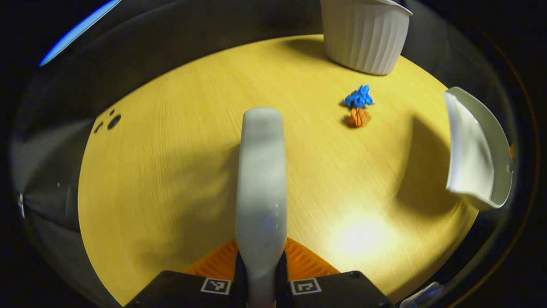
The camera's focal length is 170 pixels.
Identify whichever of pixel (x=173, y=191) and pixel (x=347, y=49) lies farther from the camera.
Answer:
pixel (x=347, y=49)
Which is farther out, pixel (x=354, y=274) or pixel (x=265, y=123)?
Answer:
pixel (x=265, y=123)
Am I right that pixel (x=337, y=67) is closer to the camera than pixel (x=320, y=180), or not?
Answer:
No
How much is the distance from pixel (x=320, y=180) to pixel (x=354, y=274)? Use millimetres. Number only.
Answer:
132
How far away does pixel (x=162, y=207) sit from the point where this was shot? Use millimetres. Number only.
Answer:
172
